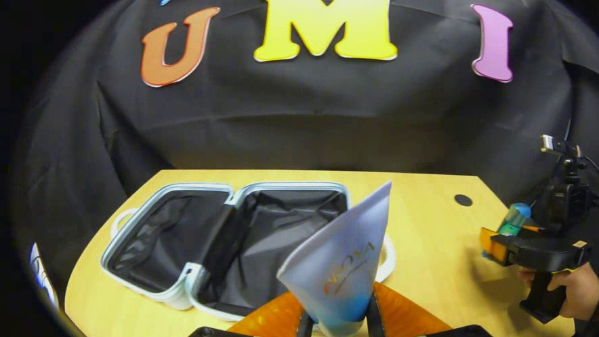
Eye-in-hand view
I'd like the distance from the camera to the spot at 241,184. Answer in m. 0.576 m
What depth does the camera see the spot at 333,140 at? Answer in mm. 560 mm
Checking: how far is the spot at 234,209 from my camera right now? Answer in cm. 38.8 cm
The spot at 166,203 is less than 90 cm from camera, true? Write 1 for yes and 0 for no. 1
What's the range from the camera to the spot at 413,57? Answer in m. 0.414 m
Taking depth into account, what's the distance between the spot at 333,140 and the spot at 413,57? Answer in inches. 13.0 in
